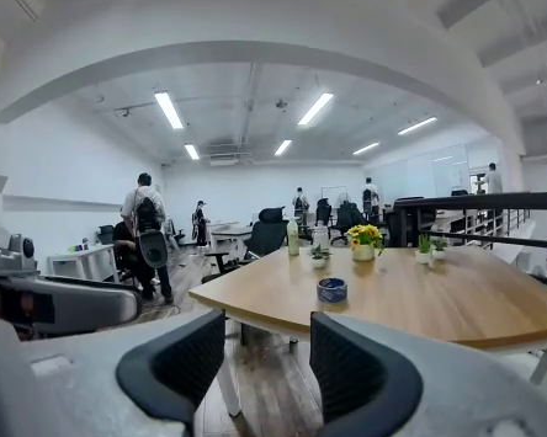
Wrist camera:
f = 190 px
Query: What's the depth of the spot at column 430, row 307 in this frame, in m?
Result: 0.37 m
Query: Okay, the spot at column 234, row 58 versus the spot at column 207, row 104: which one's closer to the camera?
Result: the spot at column 234, row 58
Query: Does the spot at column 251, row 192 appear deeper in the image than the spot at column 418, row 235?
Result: yes
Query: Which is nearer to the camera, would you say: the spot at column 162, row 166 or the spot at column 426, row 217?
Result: the spot at column 426, row 217
